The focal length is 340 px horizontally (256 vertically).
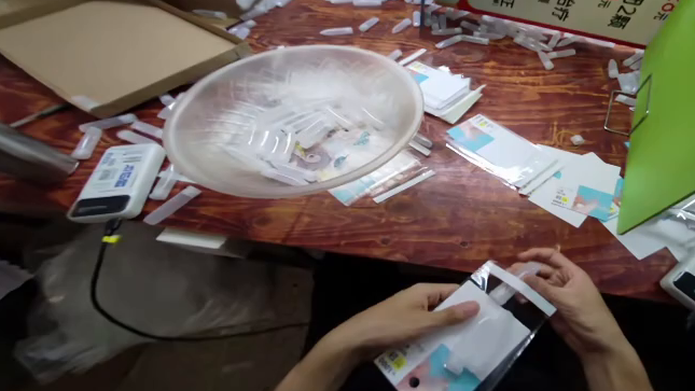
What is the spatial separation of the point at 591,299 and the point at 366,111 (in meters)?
0.471

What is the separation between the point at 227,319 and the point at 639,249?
1063mm

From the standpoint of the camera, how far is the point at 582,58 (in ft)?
1.998

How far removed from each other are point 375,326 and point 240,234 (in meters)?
0.259

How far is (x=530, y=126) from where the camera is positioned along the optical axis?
537 millimetres

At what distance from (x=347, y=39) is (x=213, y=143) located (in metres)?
0.436

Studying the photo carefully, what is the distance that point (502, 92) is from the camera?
591mm

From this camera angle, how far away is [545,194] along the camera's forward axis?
47.0 centimetres

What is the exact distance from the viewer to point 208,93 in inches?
21.95

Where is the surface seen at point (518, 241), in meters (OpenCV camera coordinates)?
(0.229, 0.088, 0.446)

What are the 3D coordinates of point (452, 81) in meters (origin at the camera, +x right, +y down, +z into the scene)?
(0.197, -0.292, 0.609)

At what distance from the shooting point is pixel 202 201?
0.572 meters

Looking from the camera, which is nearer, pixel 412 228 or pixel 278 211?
pixel 412 228

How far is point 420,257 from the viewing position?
46.3 centimetres

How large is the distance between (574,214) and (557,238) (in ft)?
0.188

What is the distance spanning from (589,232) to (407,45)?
0.630 m

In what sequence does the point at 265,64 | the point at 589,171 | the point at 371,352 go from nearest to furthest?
the point at 371,352, the point at 589,171, the point at 265,64

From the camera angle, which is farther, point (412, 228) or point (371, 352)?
point (412, 228)

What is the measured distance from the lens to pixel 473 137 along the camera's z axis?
0.543 metres

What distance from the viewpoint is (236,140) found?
597 millimetres

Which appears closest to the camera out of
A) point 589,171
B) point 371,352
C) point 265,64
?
point 371,352

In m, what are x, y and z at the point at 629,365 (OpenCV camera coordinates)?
(0.269, 0.221, 0.317)
